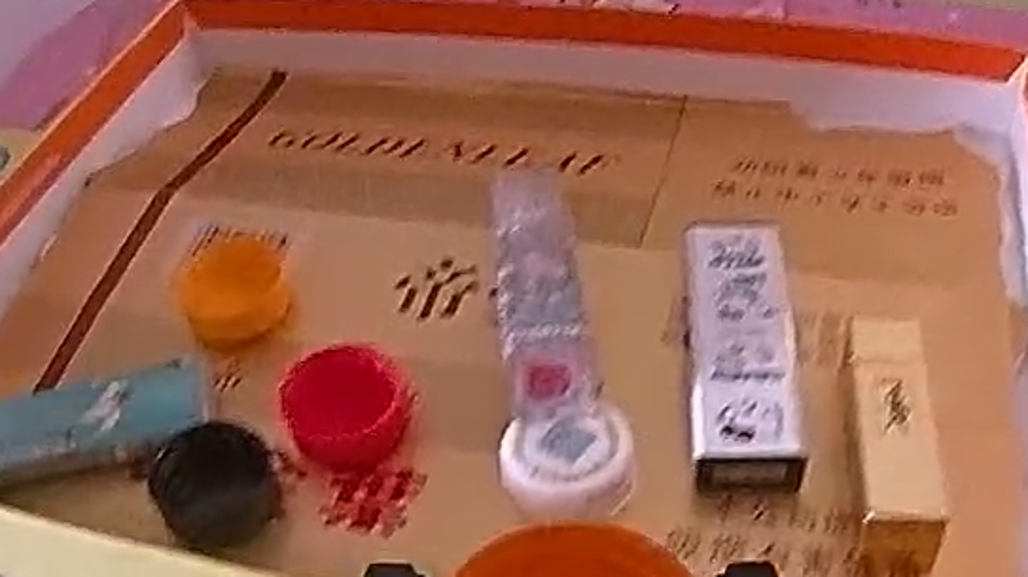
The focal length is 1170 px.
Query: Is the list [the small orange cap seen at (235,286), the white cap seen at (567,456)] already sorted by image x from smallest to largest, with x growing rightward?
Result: Yes
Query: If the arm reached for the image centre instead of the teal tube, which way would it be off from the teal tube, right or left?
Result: Right
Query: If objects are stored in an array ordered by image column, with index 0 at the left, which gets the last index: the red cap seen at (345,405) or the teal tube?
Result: The red cap
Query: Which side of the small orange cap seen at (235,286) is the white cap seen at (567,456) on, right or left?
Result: Right
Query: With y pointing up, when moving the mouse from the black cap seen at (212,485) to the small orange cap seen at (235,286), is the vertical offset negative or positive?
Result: Positive
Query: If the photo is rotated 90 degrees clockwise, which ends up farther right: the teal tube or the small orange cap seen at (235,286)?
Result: The small orange cap
